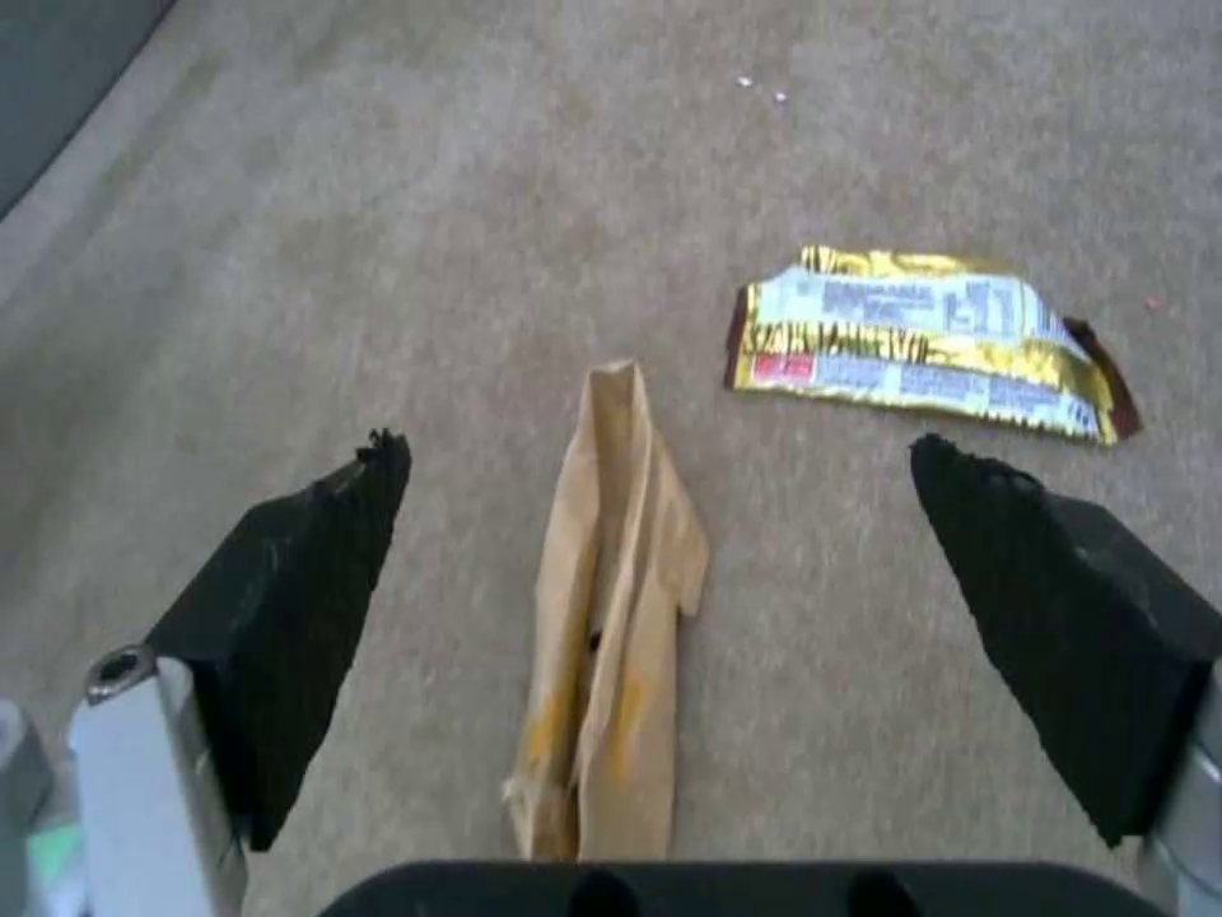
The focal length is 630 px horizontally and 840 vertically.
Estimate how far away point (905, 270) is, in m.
0.352
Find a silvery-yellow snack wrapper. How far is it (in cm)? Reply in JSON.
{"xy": [889, 329], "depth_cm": 33.7}
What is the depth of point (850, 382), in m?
0.343
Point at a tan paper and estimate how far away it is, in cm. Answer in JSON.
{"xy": [625, 545], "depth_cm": 29.6}
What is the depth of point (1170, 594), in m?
0.079
